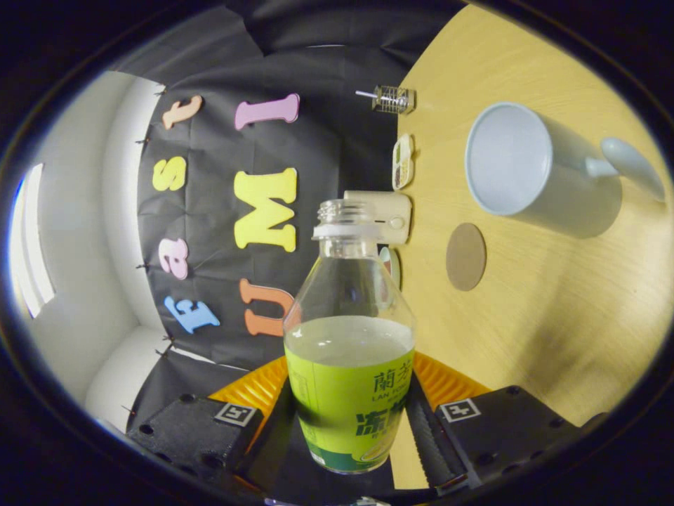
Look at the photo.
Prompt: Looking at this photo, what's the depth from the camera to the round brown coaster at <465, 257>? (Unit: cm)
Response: approx. 30.9 cm

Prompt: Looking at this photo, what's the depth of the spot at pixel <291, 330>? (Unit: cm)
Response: approx. 9.1 cm

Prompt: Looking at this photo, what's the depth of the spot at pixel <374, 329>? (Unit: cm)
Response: approx. 8.3 cm

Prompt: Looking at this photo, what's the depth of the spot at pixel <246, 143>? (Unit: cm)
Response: approx. 77.3 cm

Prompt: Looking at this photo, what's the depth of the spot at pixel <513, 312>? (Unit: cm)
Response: approx. 19.1 cm

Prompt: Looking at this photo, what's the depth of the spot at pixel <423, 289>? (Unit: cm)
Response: approx. 46.1 cm

